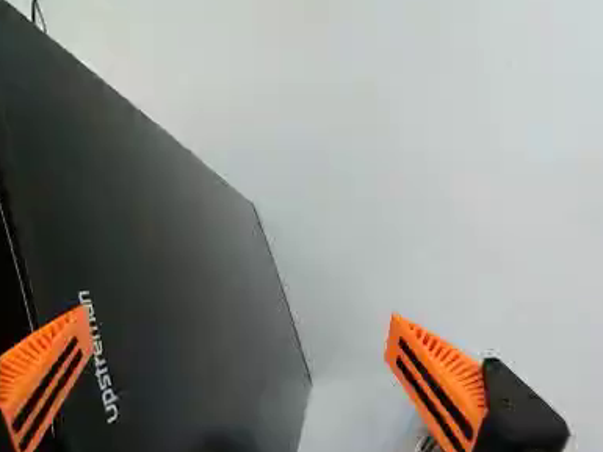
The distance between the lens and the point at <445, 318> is 0.869 metres.
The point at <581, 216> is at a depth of 0.876 metres.
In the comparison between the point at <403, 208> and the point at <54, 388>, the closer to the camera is the point at <54, 388>.
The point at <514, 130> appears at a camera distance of 0.910 metres.
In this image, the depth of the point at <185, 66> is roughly 1.009 metres.
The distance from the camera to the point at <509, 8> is 0.946 metres.
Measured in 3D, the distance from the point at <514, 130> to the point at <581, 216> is 0.226 metres.
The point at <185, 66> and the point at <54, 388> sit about 1.036 metres from each other.
